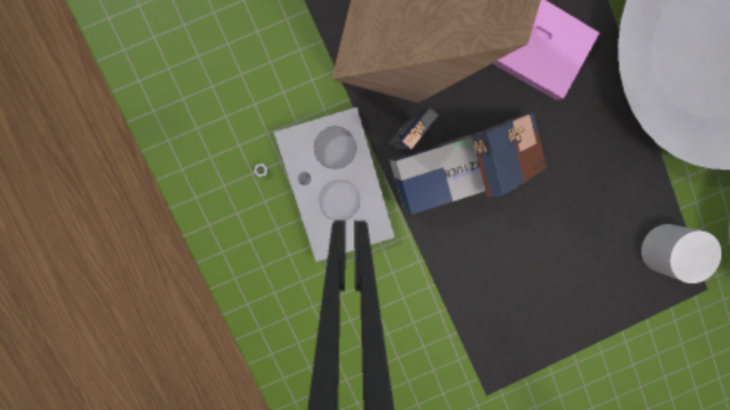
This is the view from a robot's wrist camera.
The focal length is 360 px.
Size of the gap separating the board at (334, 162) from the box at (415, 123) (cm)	1.8
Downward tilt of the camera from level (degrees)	80
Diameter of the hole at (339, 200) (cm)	3.4
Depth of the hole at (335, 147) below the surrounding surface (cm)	1.0
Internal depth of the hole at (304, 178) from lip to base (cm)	0.7
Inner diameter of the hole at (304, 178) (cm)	1.1
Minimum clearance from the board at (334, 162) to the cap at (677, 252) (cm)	22.6
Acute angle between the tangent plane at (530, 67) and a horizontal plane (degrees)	1
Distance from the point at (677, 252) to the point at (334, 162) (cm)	29.2
